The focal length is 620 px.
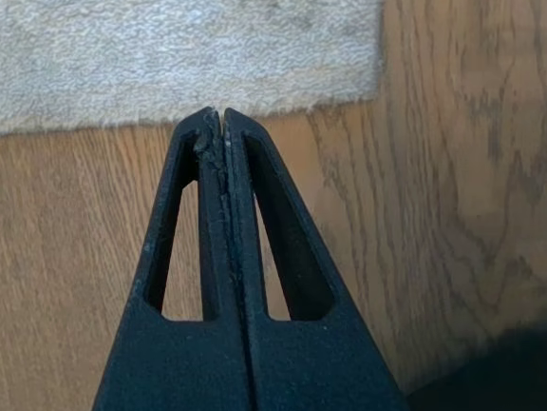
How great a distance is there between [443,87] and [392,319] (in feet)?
0.703

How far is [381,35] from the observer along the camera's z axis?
454 millimetres

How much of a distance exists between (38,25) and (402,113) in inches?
11.03

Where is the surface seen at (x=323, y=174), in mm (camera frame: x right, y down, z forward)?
(37, -25, 506)

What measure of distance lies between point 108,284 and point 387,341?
0.257 meters

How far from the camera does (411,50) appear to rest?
46.6cm

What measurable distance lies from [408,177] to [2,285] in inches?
14.18

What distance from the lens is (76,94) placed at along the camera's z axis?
1.430 feet

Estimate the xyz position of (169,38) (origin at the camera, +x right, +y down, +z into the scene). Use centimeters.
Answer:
(-7.4, -11.7, 42.1)

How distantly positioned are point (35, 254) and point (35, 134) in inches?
4.47

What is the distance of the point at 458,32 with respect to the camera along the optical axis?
463 mm

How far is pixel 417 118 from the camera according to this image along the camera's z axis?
0.491 metres

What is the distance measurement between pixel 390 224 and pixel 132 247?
0.711 feet

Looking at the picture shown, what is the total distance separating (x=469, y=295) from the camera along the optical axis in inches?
22.61

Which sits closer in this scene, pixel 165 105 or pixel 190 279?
pixel 165 105

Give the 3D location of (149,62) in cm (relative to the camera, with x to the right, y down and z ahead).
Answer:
(-8.9, -10.2, 42.8)

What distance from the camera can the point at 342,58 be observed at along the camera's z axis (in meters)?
0.442

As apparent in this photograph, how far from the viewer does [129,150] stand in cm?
47.5

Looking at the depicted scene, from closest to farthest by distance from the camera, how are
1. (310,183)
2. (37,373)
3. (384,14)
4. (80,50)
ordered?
1. (80,50)
2. (384,14)
3. (310,183)
4. (37,373)

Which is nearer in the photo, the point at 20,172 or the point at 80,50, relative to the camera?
the point at 80,50

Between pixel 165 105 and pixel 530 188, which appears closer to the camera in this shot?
pixel 165 105

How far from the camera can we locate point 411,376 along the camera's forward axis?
0.606 m

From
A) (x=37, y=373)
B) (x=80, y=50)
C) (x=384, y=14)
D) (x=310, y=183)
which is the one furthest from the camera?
(x=37, y=373)
